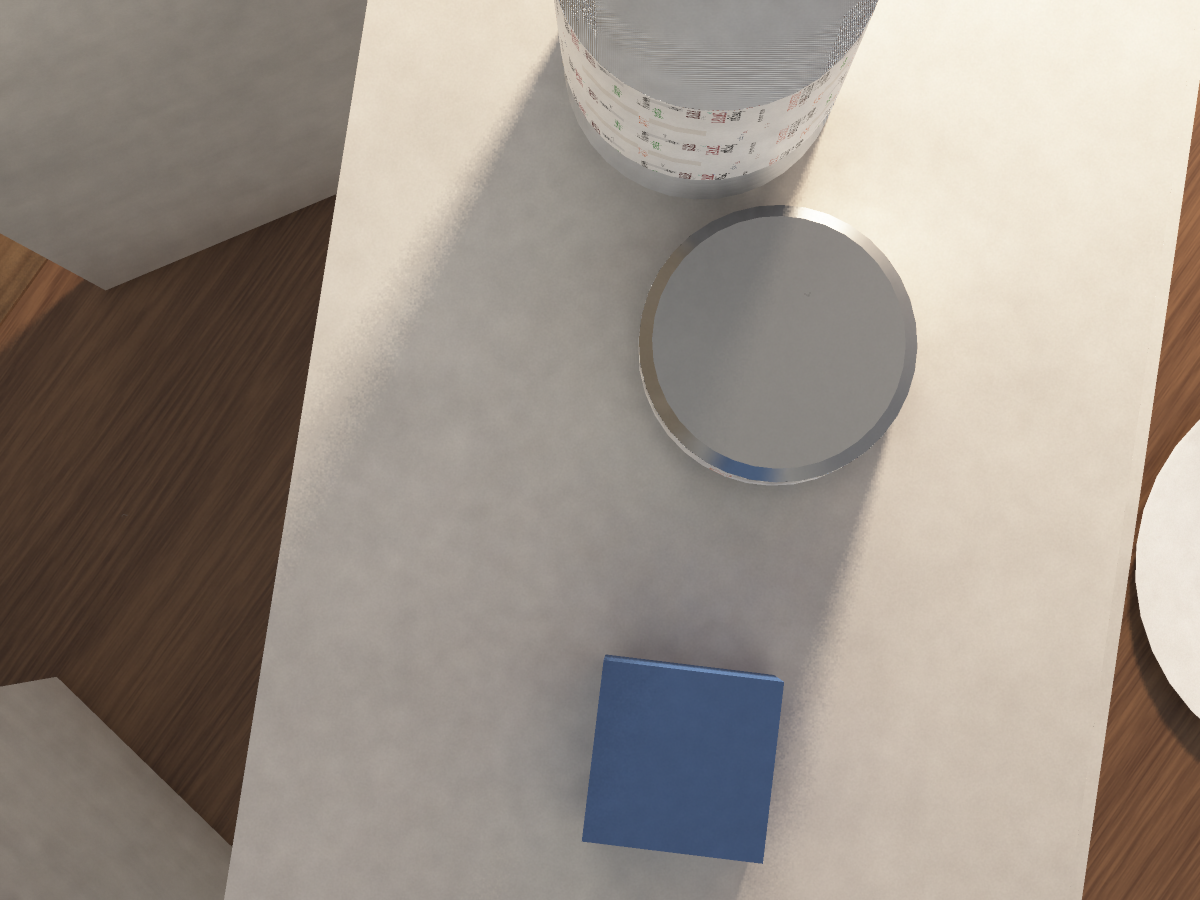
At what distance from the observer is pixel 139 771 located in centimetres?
137.9

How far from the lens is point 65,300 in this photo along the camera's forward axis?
56.13 inches

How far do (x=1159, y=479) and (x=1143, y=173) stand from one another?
23.71 inches

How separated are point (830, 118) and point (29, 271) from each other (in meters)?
1.346

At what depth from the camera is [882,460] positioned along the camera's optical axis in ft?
2.650

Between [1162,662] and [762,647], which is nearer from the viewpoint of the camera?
[762,647]

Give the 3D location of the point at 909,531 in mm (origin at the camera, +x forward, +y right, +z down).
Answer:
(806, 98, 26)

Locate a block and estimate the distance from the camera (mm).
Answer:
(683, 759), 750 mm

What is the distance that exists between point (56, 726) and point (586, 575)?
0.584 m

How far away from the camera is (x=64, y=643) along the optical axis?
4.647 feet

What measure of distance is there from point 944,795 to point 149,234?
2.172 ft

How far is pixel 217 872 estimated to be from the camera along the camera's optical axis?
52.23 inches

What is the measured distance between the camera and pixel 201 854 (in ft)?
4.370

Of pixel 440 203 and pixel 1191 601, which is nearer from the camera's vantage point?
pixel 440 203

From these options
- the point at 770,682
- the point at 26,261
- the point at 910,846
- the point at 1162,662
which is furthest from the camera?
the point at 26,261

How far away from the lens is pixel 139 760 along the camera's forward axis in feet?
4.602

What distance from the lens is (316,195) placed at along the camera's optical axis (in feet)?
4.608

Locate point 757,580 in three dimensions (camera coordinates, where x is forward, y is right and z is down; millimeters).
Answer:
(806, 50, 41)
